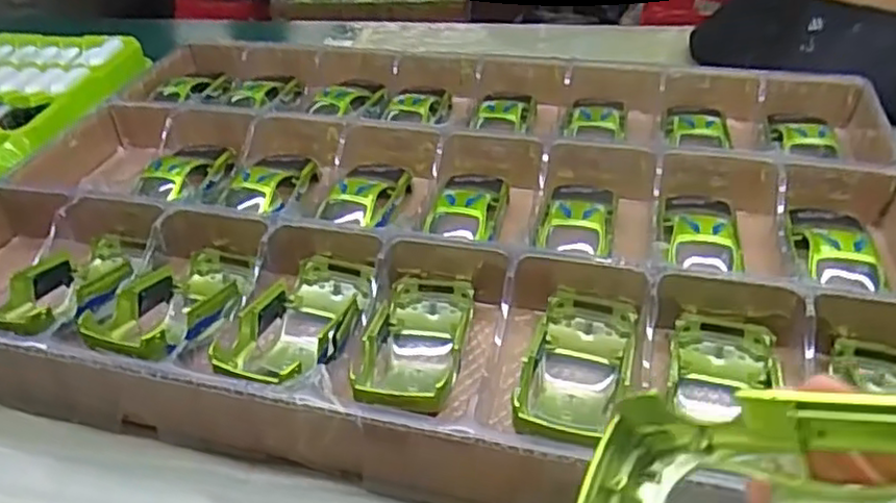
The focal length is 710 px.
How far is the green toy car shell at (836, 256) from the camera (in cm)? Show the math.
Edges: (794, 249), (878, 250)
Real size: about 5.4 cm
Apparent size = sqrt((878 - 794)^2 + (250 - 249)^2) = 84 px
Depth = focal length * real size / apparent size = 710 * 5.4 / 84 = 45.6 cm
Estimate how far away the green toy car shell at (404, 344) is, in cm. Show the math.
Edges: (427, 276), (395, 407)
Real size: about 7.8 cm
Apparent size = sqrt((427 - 395)^2 + (407 - 276)^2) = 135 px
Depth = focal length * real size / apparent size = 710 * 7.8 / 135 = 41.0 cm
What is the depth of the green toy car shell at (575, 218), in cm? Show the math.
Edges: (538, 229), (612, 229)
Real size: about 5.2 cm
Apparent size = 612 - 538 = 74 px
Depth = focal length * real size / apparent size = 710 * 5.2 / 74 = 49.9 cm
